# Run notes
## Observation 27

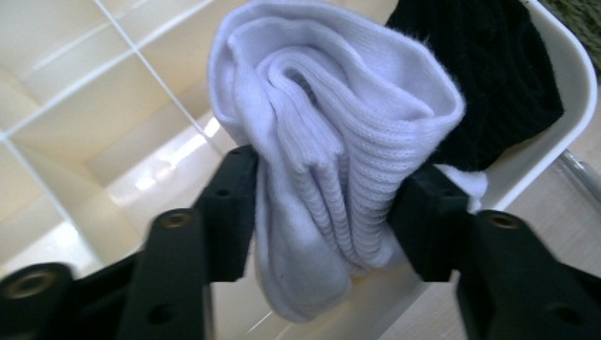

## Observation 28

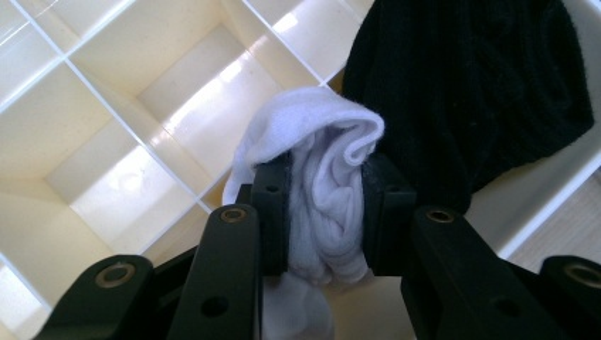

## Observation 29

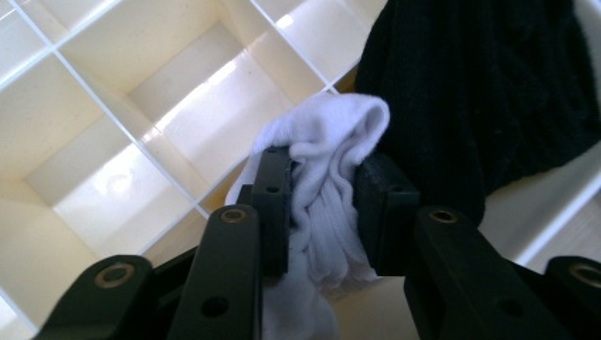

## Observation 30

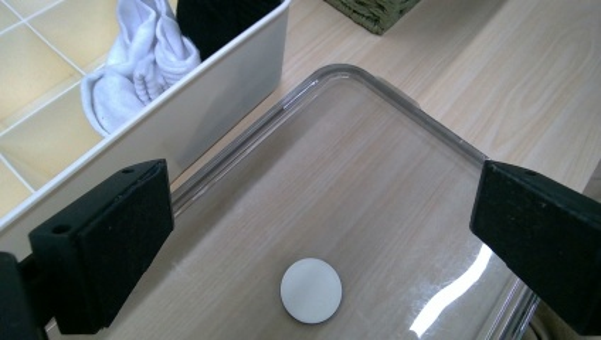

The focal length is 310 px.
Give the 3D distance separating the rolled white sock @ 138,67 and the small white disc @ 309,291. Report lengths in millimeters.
151 millimeters
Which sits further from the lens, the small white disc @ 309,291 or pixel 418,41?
pixel 418,41
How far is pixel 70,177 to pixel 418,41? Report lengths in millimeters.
267 millimeters
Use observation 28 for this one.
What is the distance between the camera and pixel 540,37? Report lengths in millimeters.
76 millimeters
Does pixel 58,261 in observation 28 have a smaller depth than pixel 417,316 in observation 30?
yes
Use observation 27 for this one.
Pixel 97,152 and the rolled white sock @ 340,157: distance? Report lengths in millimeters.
135 millimeters
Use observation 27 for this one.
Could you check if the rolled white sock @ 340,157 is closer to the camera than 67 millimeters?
no
